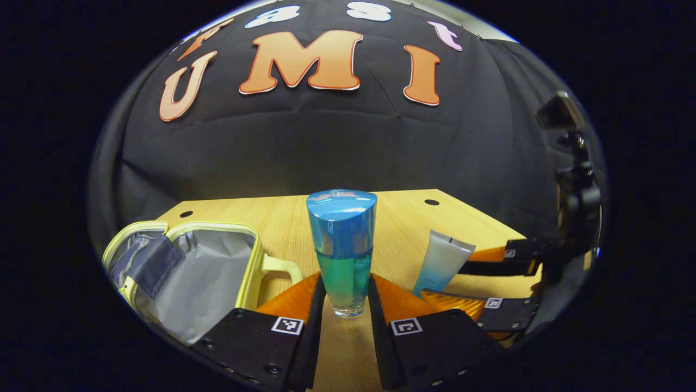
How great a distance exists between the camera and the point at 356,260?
0.094 metres

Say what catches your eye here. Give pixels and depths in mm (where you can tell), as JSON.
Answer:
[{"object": "open suitcase", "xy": [185, 272]}, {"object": "wooden table", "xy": [402, 223], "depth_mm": 428}, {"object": "blue bottle", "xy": [342, 250], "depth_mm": 88}]

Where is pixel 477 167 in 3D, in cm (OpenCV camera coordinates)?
(67.4, -18.6, 70.9)

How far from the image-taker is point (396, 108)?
0.503m

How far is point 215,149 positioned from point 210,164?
2.65 inches

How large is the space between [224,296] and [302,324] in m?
0.215

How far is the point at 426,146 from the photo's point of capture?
23.69 inches

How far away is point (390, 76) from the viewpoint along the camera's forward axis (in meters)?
0.435

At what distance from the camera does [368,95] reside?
0.473 metres

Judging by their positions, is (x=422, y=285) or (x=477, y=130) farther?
(x=477, y=130)

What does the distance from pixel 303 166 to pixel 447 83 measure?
2.265 feet

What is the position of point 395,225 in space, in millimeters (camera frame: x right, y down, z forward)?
(119, 74, 419)

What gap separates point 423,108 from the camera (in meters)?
0.516

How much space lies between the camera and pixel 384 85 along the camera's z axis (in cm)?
45.9

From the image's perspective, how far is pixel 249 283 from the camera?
15.9 cm

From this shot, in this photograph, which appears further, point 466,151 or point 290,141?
point 466,151

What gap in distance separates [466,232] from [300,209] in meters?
0.475
